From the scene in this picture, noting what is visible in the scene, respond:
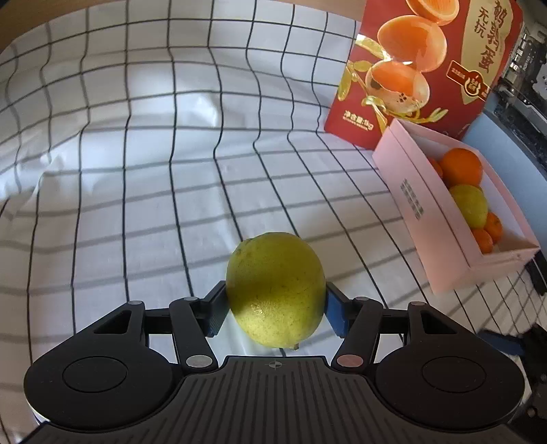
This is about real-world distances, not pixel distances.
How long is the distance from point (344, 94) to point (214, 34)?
0.172m

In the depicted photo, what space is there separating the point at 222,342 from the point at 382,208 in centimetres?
20.7

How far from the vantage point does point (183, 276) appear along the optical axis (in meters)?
0.173

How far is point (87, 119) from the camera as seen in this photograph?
0.187 m

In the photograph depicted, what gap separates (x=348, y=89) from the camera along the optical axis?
10.77 inches

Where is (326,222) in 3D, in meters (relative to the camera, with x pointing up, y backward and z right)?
(0.003, -0.229, 0.048)

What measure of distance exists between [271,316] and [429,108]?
313 millimetres

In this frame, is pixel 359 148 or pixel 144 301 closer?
pixel 144 301

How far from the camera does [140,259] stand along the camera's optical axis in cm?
17.2

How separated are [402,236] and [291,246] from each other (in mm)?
167

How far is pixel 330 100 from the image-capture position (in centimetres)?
31.9

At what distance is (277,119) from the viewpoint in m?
0.275

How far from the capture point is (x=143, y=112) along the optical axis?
0.203 metres

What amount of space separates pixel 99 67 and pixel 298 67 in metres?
0.238

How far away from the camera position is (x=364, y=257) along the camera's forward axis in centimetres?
21.4

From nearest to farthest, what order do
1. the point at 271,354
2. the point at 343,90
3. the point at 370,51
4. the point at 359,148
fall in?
1. the point at 271,354
2. the point at 370,51
3. the point at 343,90
4. the point at 359,148

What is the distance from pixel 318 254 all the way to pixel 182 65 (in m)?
0.219

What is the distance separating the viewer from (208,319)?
9.7cm

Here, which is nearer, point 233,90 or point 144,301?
point 144,301

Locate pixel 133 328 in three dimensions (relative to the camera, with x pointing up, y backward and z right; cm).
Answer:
(-3.3, -6.9, -4.5)

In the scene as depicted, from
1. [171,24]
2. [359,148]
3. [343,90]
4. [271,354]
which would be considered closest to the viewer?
[271,354]

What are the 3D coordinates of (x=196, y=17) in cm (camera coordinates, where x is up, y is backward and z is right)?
(22.3, -19.6, -8.2)

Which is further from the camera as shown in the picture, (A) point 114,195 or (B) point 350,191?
(B) point 350,191
